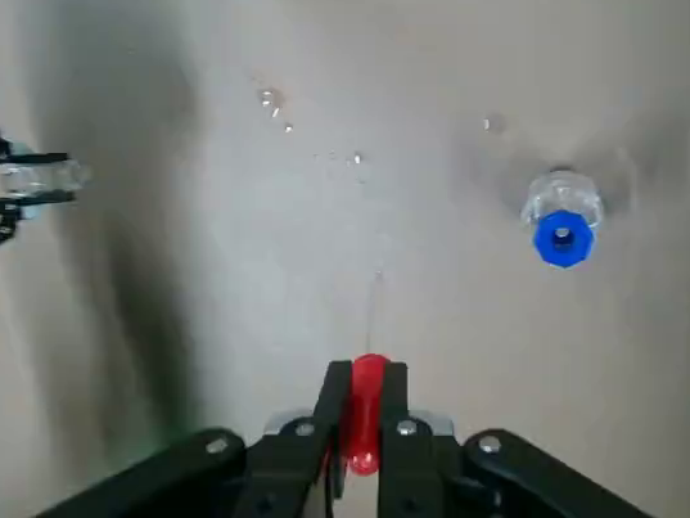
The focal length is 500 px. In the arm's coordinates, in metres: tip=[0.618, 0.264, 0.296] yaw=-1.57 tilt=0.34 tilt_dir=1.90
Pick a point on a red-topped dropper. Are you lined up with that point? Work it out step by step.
Red-topped dropper: pixel (362, 411)
Going straight down, the gripper lands at: (498, 202)
Error right in the image ≈ 0.006 m (measured in the arm's xy plane; from this camera angle, the point appears left of the landing spot)
Error up in the image ≈ 0.004 m
Image right, in the arm's axes = (cos(yaw), sin(yaw)) = (cos(-1.57), sin(-1.57)) = (0.001, -1.000)
Image up, in the arm's axes = (-sin(yaw), cos(yaw)) = (1.000, 0.001)
Move = error right · image right + error up · image up = 0.006 · (0.001, -1.000) + 0.004 · (1.000, 0.001) = (0.004, -0.006) m
Goal = tip + move = (0.618, 0.264) + (0.004, -0.006) = (0.622, 0.258) m
Length of the move = √(0.004² + (-0.006)²) = 0.007 m
Lined up (within 0.02 m)? 0.007 < 0.02, so yes
